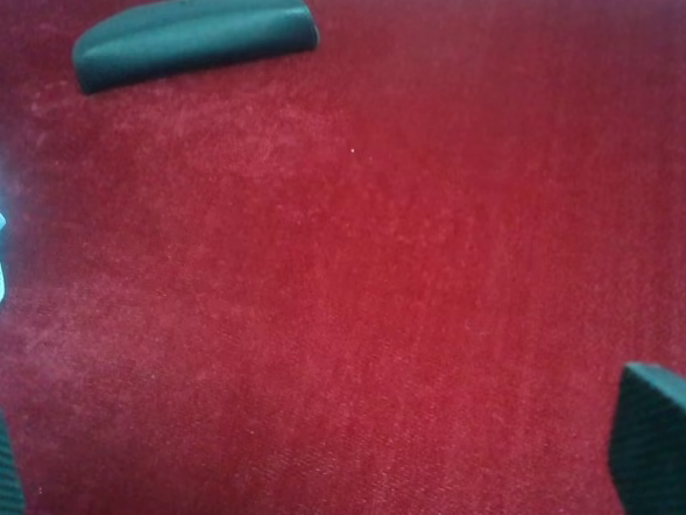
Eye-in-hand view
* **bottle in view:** 0
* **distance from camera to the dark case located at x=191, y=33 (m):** 0.54
